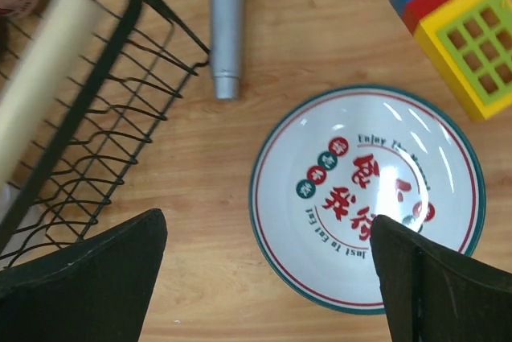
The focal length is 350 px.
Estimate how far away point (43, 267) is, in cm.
8.5
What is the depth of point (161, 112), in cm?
36.3
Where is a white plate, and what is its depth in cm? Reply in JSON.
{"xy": [367, 146], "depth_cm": 31.1}
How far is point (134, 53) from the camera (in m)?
0.362
